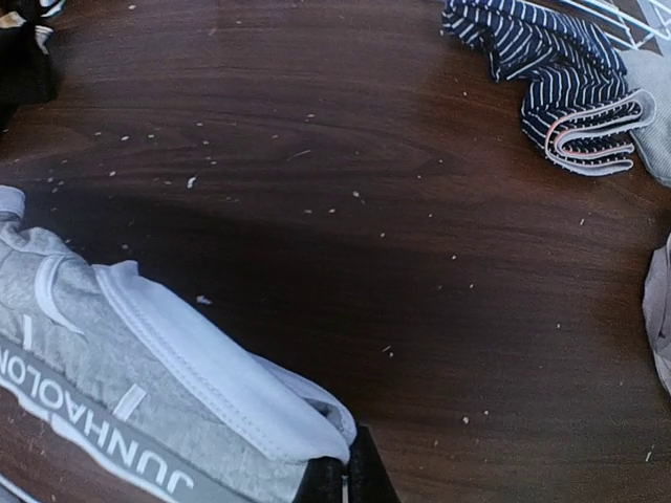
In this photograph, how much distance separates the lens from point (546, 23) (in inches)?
5.72

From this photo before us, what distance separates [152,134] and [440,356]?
8.53 inches

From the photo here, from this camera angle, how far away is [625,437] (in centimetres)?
15.6

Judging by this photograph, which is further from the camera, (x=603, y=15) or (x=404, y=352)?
(x=603, y=15)

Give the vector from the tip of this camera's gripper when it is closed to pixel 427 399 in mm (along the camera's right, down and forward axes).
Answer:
(43, 22, 75)

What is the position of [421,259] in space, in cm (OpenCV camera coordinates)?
(4.2, 0.5, 18.2)

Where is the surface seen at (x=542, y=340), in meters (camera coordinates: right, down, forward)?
(0.112, 0.051, 0.172)

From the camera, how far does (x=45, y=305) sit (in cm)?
14.1

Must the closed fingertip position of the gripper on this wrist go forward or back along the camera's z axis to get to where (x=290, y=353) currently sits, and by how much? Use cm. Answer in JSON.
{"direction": "forward", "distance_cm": 8.1}

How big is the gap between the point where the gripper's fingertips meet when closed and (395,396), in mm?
83

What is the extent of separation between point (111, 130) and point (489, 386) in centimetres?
28.4

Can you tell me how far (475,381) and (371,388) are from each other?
0.055 m

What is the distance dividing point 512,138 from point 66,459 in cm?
35.5

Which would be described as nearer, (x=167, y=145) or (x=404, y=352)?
(x=404, y=352)

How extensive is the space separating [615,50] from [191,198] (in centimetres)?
28.3

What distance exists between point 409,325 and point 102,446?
183mm

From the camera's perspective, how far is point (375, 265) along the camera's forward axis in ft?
0.595

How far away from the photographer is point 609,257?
0.591ft

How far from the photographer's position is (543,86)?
0.176 metres

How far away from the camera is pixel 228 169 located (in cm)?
19.4

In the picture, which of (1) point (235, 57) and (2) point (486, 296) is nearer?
(2) point (486, 296)

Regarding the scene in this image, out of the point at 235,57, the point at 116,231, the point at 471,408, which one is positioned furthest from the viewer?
the point at 235,57

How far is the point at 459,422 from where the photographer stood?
16.4 cm

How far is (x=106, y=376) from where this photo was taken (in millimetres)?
143

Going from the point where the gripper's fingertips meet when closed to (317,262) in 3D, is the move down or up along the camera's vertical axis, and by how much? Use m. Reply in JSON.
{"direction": "up", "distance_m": 0.048}

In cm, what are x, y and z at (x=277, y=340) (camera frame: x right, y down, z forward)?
(-3.2, 4.6, 17.5)

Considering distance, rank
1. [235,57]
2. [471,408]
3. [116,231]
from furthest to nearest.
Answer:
[235,57] > [116,231] > [471,408]
